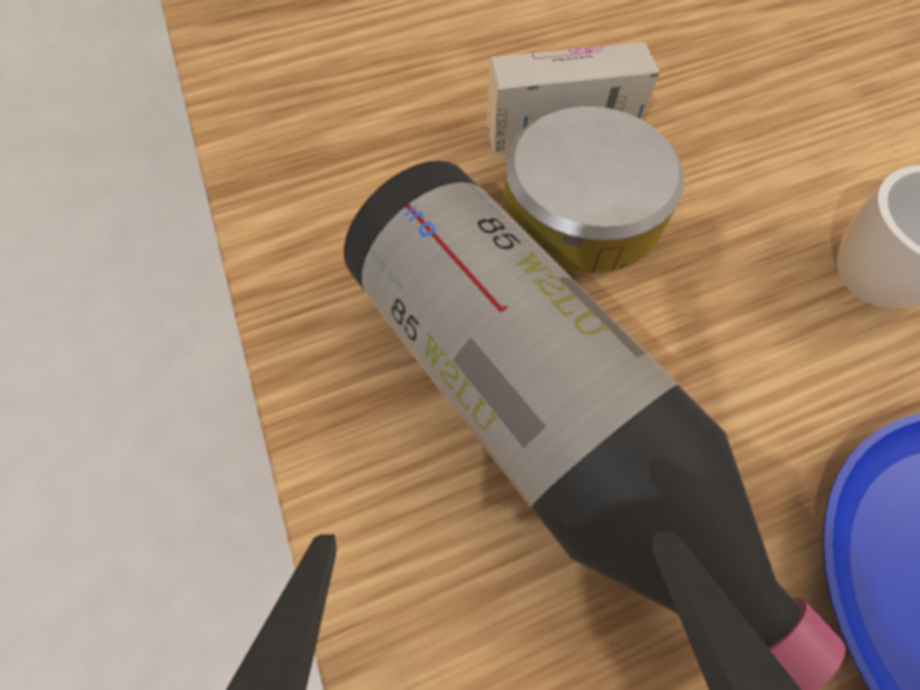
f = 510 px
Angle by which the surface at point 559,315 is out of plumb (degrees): 79 degrees
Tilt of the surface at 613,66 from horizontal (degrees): 0 degrees
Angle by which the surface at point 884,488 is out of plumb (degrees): 90 degrees
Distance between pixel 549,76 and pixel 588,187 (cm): 7 cm
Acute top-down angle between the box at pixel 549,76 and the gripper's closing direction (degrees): 7 degrees
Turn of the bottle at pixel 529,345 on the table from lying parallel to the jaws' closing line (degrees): 54 degrees
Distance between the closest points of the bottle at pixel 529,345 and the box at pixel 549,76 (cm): 6 cm
